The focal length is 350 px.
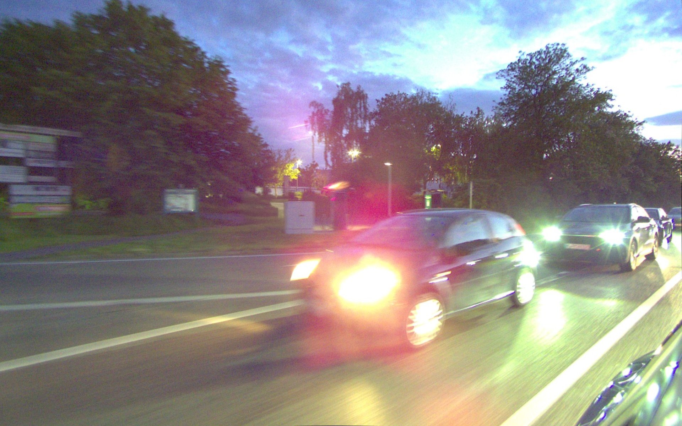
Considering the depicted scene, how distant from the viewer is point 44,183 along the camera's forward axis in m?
20.9

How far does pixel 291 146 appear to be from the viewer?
73713 millimetres

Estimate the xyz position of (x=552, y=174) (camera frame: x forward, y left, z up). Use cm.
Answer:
(3177, -1950, 301)

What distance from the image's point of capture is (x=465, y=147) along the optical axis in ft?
191

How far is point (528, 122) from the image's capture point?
35211mm

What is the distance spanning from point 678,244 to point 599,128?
31.1m

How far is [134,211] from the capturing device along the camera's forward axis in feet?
65.7

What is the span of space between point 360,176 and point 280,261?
28246 mm

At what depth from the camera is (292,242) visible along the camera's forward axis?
13.6 meters

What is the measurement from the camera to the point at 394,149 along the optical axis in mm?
39927

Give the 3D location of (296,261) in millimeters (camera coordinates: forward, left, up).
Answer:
(9719, 1116, -1406)

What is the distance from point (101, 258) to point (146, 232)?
7664 mm

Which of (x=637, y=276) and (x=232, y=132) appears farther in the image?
(x=232, y=132)

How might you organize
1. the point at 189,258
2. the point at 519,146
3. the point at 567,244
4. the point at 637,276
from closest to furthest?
the point at 637,276
the point at 567,244
the point at 189,258
the point at 519,146

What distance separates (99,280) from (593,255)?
11212 mm

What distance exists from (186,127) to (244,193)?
16.5m

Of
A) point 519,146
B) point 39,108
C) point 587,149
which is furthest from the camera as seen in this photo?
point 519,146

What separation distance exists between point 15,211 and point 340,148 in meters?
27.6

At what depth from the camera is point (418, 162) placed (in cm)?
3976

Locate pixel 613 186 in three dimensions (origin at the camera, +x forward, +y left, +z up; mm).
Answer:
(43761, -34337, 2690)

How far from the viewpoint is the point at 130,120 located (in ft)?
63.2

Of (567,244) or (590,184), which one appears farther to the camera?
(590,184)

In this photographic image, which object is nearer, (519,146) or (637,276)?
(637,276)
